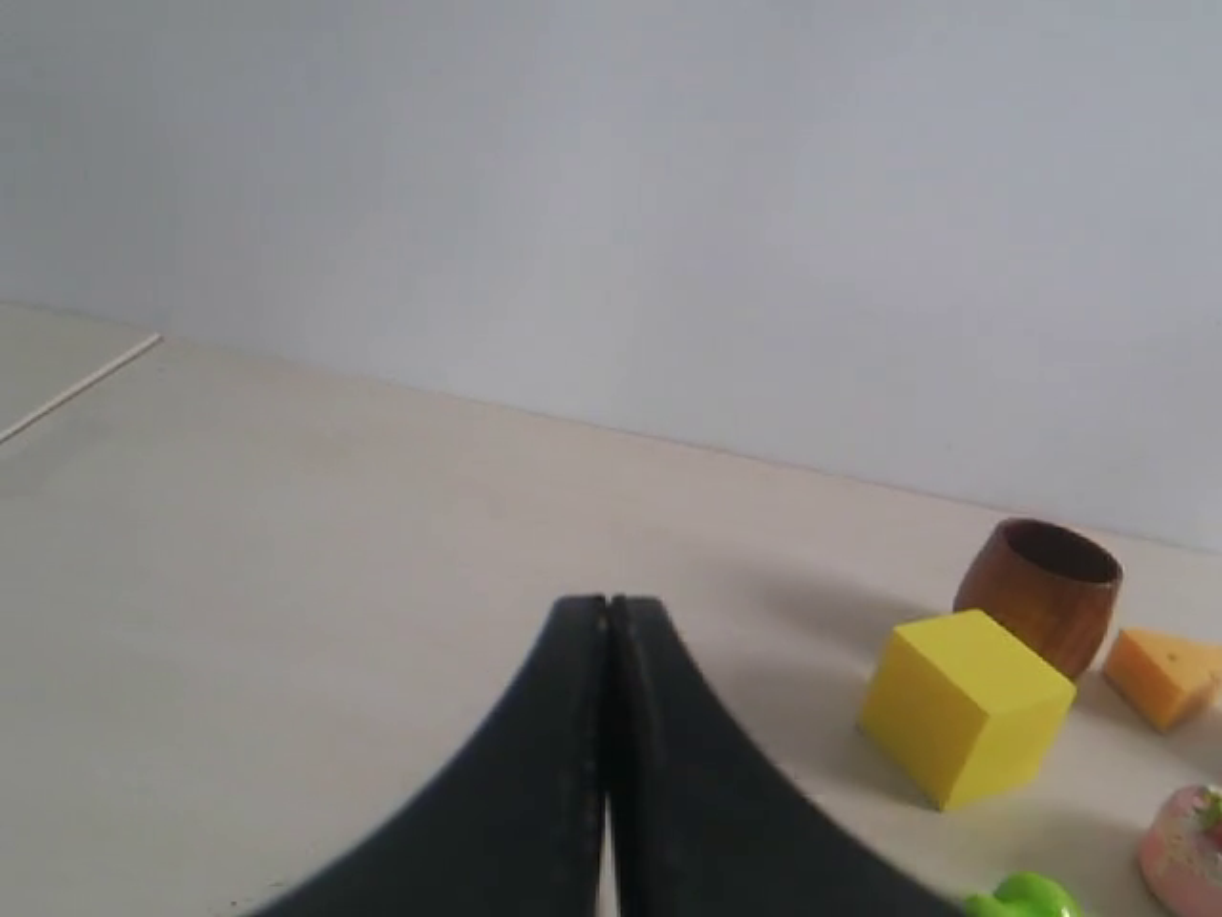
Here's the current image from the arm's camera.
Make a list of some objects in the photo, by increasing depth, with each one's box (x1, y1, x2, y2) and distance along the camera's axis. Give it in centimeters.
- yellow cube: [859, 611, 1075, 810]; 40.1 cm
- brown wooden cup: [953, 518, 1123, 680]; 47.9 cm
- orange wedge block: [1104, 629, 1222, 732]; 49.7 cm

